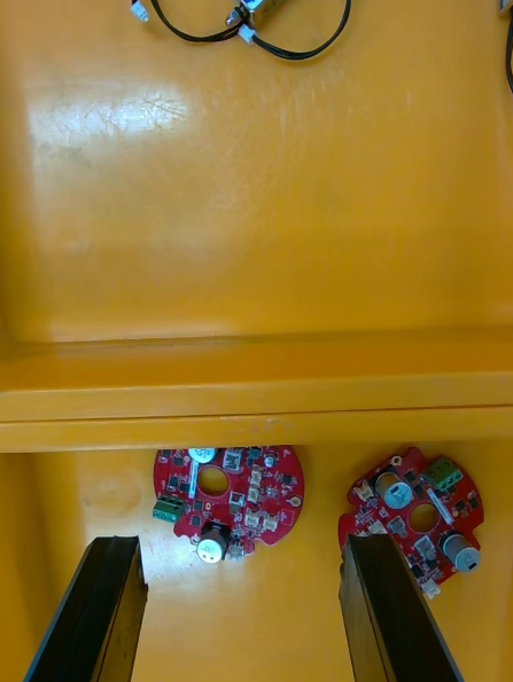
(1) Estimate how far from the lens the surface at (16, 128) is.
Solution: 22.6 centimetres.
(2) Say which is nearer to the lens: the surface at (8, 613) or the surface at (29, 448).
Solution: The surface at (29, 448).
(3) I want to know how far the surface at (302, 465) is from the camera.
Solution: 27.5 centimetres.
